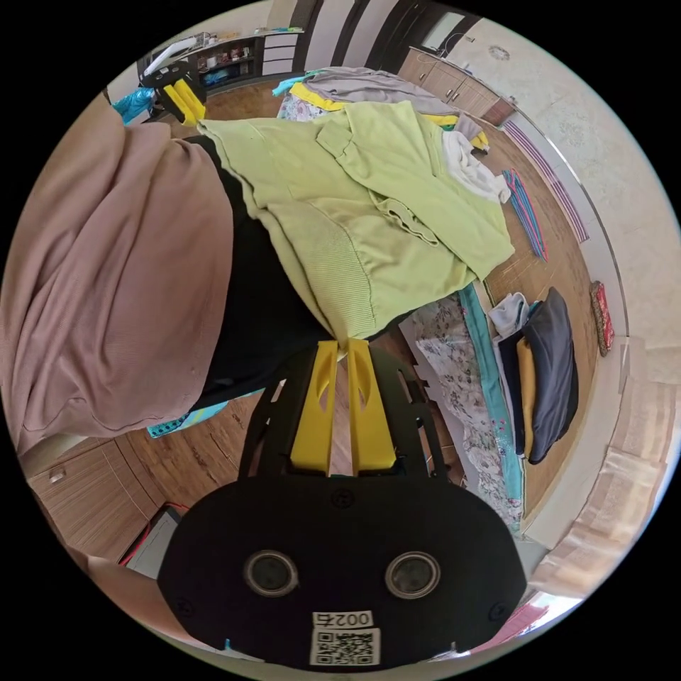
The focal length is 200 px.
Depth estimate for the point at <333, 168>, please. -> 32.3 cm
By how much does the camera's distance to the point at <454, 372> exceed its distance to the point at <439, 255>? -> 29.8 cm
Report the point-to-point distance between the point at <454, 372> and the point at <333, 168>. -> 72.5 cm
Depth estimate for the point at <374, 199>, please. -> 35.5 cm
